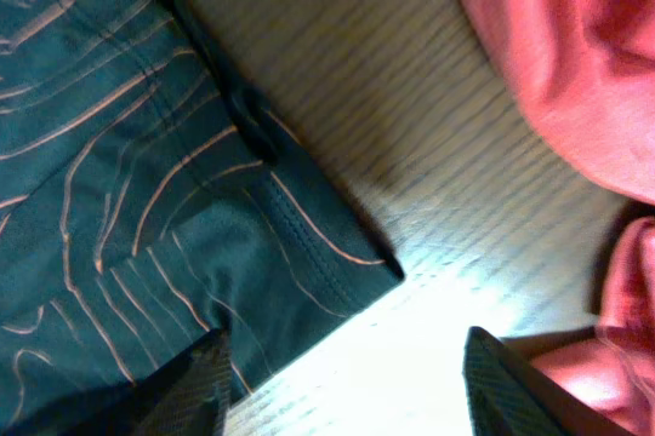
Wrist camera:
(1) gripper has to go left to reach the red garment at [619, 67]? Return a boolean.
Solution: false
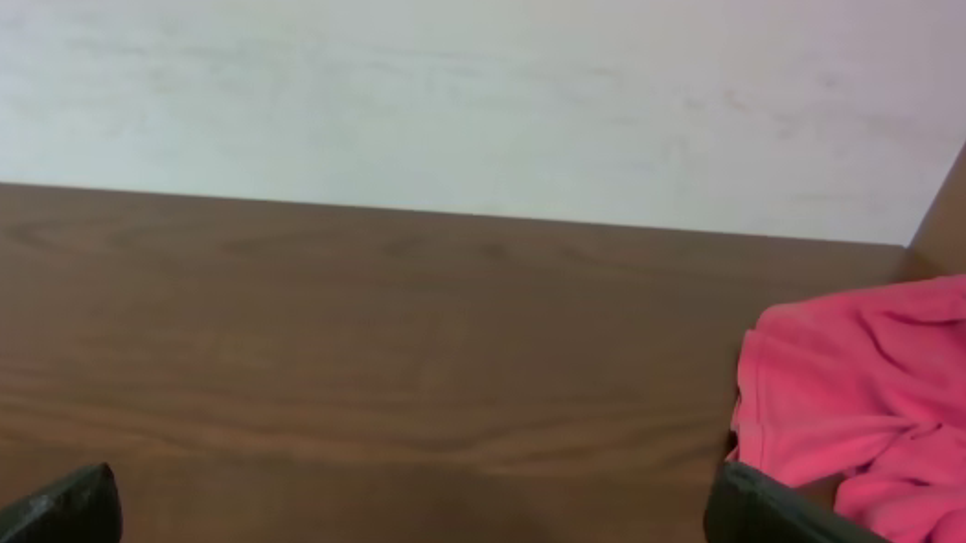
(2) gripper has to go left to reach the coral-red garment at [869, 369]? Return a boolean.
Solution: false
